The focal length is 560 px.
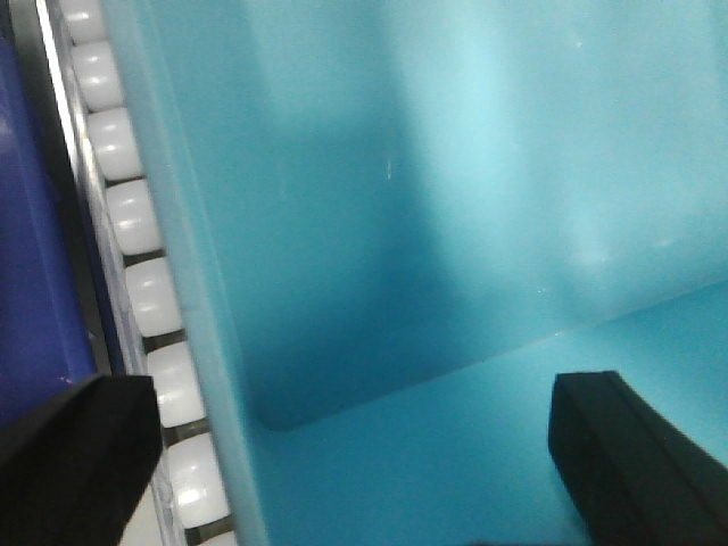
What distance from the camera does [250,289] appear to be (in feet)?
0.699

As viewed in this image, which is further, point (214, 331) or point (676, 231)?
point (676, 231)

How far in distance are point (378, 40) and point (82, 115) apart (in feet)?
0.378

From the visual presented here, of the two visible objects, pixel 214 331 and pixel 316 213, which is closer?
pixel 214 331

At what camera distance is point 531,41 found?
21.9 cm

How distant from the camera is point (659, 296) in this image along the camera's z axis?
0.772 feet

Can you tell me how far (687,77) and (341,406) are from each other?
19.5cm

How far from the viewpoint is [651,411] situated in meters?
0.095

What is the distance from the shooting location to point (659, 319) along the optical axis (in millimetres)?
227

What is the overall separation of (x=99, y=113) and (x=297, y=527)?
0.523 feet

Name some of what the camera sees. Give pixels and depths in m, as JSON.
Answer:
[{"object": "white rollers", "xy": [126, 217], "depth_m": 0.208}]

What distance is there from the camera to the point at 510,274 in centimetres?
22.2

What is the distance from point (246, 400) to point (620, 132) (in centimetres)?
18.2

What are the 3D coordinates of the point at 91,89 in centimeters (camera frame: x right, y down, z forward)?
(-9.8, -5.9, 21.1)

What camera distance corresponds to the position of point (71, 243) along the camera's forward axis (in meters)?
0.220

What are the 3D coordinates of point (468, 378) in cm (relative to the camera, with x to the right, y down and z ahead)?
(4.5, 5.1, 21.7)

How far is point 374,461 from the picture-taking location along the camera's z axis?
19.3 cm

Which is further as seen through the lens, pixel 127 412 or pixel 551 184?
pixel 551 184
